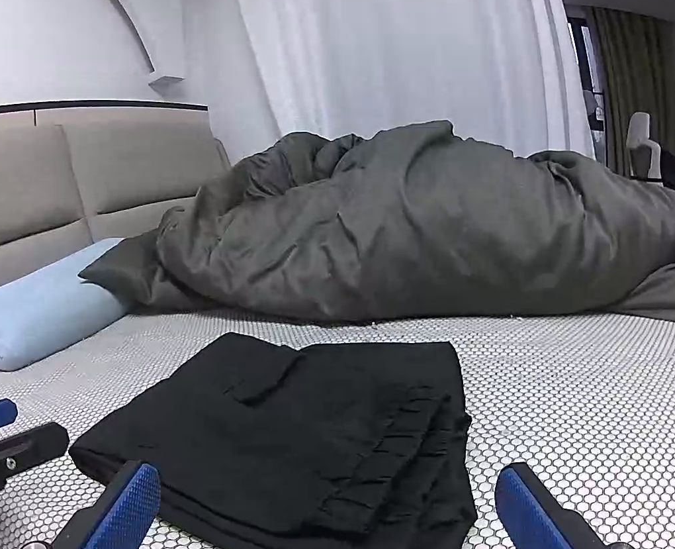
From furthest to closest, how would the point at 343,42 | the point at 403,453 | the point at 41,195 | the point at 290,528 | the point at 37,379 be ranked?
the point at 343,42
the point at 41,195
the point at 37,379
the point at 403,453
the point at 290,528

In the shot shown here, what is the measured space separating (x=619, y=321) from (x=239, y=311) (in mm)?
686

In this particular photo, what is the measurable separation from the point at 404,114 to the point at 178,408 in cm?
190.8

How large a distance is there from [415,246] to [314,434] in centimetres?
39.0

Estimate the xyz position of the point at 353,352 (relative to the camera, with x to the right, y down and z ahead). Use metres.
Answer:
(0.016, 0.076, 0.393)

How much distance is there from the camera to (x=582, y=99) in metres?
1.570

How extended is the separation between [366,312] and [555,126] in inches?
63.99

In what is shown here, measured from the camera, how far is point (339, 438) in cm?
26.4

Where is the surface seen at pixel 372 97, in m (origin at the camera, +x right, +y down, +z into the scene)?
(0.179, -0.913, 1.939)

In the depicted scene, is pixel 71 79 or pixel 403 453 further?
pixel 71 79

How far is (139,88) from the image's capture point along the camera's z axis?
1832mm

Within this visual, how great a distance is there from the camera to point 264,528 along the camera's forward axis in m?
0.194

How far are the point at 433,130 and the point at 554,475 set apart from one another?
68.3 cm

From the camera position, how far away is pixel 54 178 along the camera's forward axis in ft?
3.877

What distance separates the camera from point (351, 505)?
199 mm

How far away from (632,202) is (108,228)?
161.9 cm

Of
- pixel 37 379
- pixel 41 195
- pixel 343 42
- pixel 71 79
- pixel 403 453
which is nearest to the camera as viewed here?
pixel 403 453

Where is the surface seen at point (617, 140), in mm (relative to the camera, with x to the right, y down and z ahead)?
(2532, -1372, 2944)

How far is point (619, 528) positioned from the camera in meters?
0.170

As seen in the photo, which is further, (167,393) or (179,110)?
(179,110)

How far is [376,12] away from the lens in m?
1.793

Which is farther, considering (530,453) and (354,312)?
(354,312)

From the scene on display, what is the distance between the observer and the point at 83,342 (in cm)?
71.6
